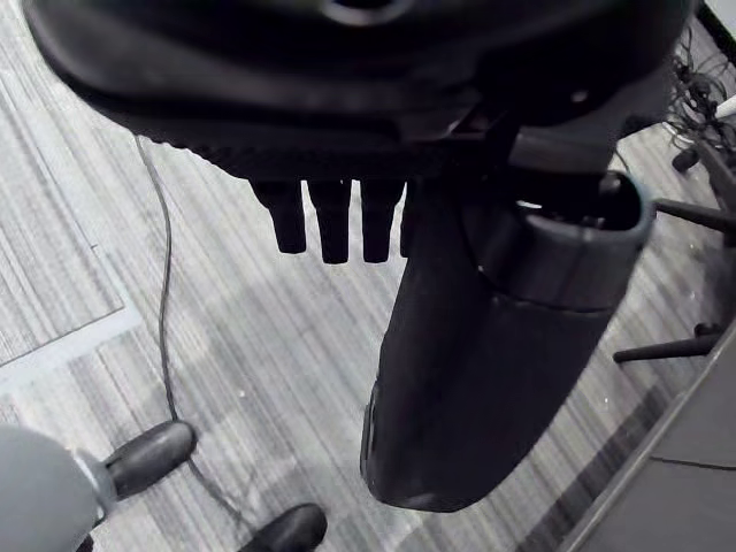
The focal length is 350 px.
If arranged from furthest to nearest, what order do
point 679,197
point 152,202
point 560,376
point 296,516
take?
point 679,197 → point 152,202 → point 296,516 → point 560,376

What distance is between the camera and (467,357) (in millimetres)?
66

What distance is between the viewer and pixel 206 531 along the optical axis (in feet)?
1.622

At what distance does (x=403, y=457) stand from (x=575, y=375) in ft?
0.251

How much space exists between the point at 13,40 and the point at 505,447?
1.048m

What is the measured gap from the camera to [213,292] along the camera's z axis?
1.960ft

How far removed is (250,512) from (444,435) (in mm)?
550

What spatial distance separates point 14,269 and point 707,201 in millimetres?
1722

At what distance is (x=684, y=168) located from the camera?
1.092m

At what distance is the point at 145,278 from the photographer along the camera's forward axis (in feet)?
1.941

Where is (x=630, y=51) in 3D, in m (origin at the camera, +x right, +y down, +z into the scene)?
(0.027, -0.026, 0.038)

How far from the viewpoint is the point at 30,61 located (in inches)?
24.87

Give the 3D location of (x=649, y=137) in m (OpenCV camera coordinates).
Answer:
(0.846, -0.486, 1.110)

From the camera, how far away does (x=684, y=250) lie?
1.017 m

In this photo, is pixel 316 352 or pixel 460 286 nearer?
pixel 460 286

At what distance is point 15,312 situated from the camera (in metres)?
0.524

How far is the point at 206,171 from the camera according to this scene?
674 millimetres

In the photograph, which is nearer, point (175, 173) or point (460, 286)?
point (460, 286)

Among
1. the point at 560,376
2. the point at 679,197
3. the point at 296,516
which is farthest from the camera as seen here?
the point at 679,197

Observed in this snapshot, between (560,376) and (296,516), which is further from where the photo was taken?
(296,516)

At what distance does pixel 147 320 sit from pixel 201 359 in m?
0.118

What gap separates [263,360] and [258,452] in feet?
0.462

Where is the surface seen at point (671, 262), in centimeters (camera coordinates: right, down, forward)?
(80.8, -7.5, 98.1)
